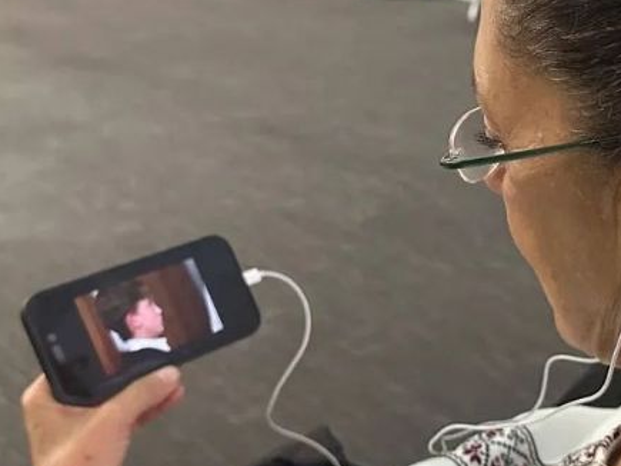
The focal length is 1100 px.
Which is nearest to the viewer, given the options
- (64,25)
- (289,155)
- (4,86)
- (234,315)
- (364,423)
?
(234,315)

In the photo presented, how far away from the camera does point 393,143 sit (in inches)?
122

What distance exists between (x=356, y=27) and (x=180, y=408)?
3073mm

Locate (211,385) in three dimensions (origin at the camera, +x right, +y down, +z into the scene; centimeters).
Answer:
(-16, 26, 190)

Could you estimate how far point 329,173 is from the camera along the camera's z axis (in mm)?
2833

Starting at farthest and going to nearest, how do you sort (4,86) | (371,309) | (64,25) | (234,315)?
1. (64,25)
2. (4,86)
3. (371,309)
4. (234,315)

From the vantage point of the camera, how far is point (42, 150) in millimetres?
2989

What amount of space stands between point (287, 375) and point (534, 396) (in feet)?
1.39

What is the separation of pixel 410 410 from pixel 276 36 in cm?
281

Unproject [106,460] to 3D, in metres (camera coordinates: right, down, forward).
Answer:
(-0.17, 0.19, 0.93)

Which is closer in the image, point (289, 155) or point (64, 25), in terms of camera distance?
point (289, 155)

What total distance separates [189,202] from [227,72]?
1268mm

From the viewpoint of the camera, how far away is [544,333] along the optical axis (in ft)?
6.79

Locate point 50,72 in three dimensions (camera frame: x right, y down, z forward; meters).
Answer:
(-0.84, -0.53, 3.75)

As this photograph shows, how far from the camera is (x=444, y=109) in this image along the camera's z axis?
3.46 meters

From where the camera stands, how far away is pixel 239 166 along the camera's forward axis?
113 inches

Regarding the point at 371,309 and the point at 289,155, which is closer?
the point at 371,309

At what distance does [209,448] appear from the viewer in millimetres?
1744

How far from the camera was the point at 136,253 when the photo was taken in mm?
2370

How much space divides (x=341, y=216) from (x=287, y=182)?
25cm

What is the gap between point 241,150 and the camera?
2986 millimetres

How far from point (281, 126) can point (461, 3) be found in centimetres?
238

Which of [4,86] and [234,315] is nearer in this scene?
[234,315]
